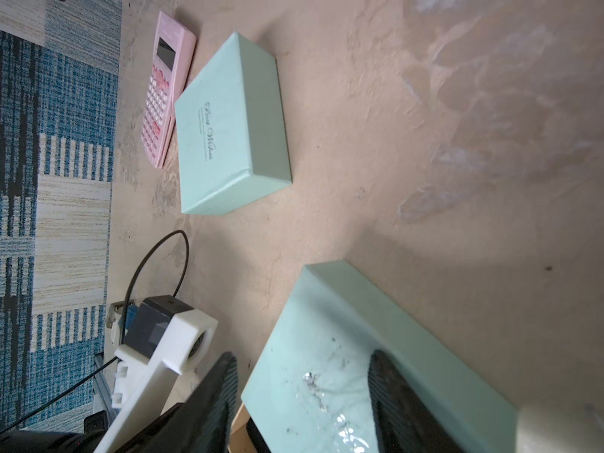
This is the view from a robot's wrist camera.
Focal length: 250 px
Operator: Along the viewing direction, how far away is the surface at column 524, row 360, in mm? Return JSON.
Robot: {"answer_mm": 96}
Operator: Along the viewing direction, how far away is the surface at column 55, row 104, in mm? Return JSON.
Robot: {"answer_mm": 471}
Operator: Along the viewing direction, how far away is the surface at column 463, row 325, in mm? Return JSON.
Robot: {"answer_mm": 109}
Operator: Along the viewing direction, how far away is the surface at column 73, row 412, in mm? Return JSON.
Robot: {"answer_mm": 555}
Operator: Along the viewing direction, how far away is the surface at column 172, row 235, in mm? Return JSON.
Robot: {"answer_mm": 283}
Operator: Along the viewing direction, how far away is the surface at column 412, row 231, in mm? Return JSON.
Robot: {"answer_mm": 124}
